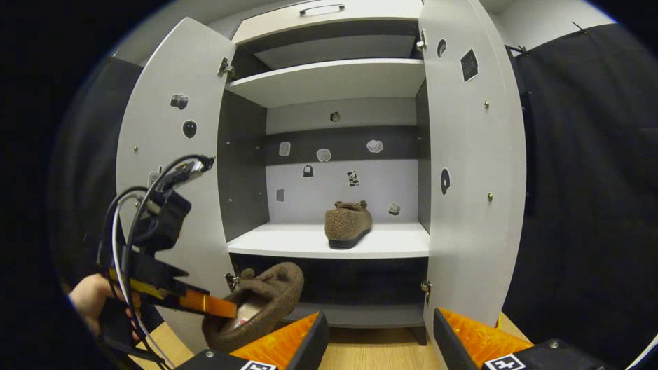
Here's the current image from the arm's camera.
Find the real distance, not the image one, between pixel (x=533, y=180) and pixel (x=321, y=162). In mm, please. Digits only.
957
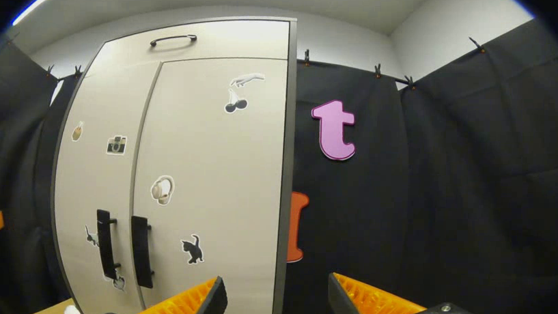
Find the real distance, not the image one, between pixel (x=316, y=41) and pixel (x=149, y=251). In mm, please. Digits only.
1953
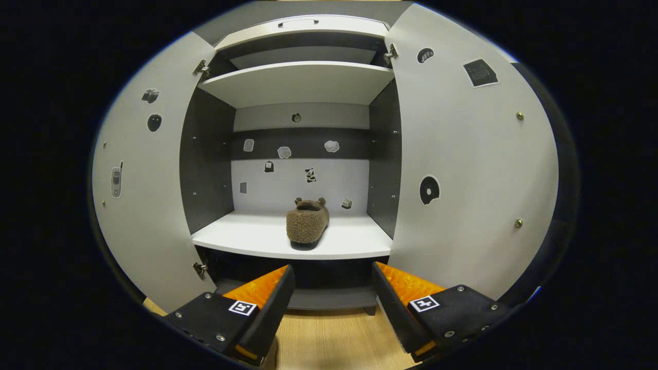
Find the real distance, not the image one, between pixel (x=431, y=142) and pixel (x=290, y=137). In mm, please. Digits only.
458
